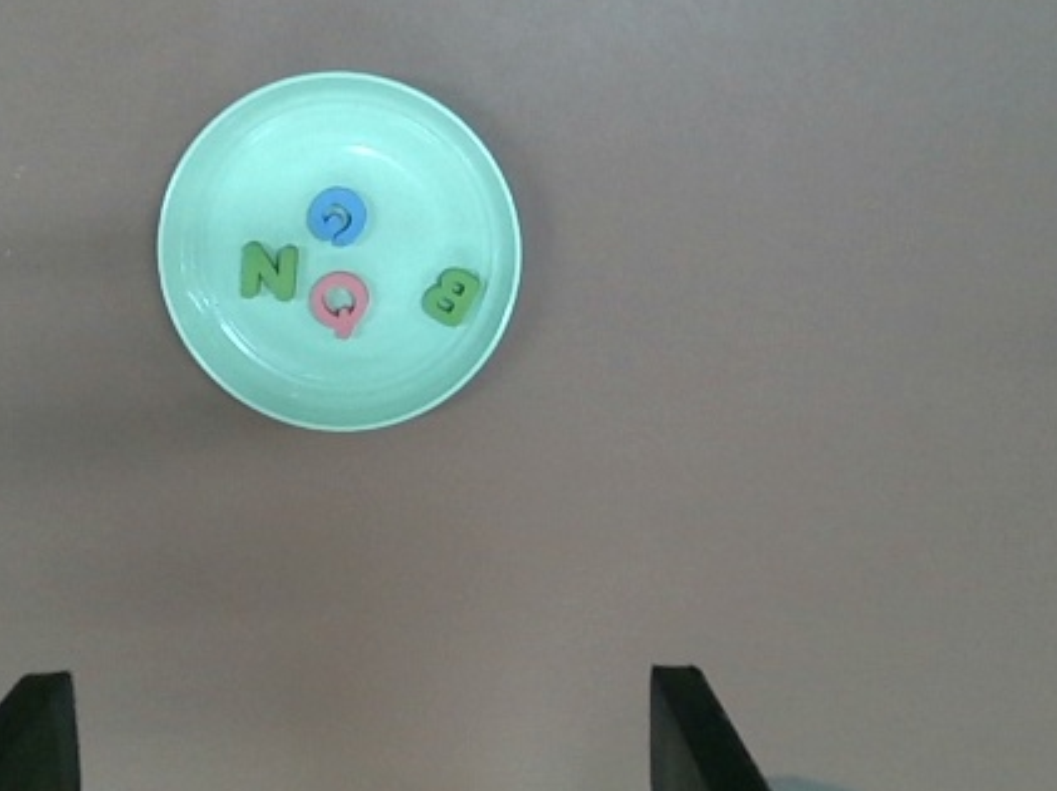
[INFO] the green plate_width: 8 inches.
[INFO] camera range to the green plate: 22 inches.
